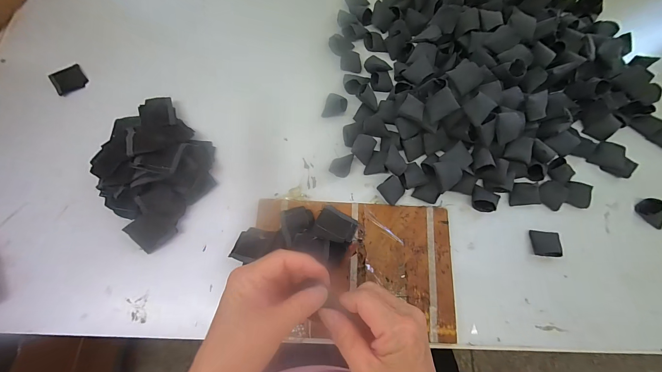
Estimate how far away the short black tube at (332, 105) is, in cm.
46.2
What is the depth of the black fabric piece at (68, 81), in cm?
47.1
